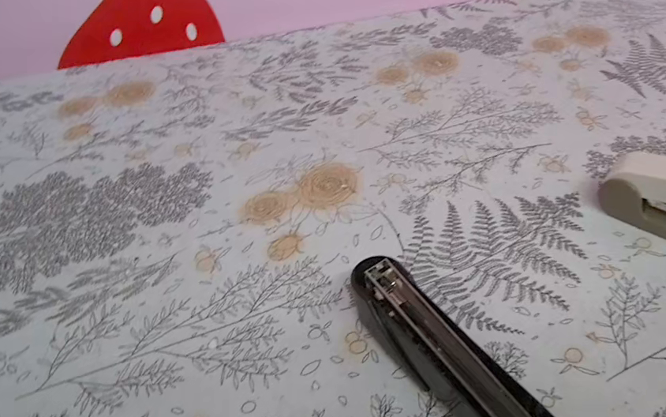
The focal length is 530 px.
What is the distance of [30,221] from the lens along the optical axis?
38.5cm

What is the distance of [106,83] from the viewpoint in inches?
20.08

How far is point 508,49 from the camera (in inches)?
18.09

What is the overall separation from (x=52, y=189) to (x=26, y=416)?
6.82 inches

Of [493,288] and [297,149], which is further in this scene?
[297,149]

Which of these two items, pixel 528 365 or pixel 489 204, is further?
pixel 489 204

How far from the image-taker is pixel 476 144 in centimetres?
36.8

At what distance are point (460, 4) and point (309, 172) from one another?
0.284 metres

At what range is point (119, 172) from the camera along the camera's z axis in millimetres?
409

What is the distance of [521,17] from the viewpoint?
50.0 cm

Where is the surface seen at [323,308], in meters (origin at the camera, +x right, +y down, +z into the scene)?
(-0.002, 0.050, 0.290)

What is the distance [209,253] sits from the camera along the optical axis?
0.336 m

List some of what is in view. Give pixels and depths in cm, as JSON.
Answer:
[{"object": "stapler", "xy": [485, 400], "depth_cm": 20.6}]

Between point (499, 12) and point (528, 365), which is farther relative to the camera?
point (499, 12)

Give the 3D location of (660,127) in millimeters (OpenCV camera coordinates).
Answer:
(240, -55, 349)

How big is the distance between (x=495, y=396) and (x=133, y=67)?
0.444 meters

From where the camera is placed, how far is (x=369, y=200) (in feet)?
1.129

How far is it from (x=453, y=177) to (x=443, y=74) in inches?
5.19
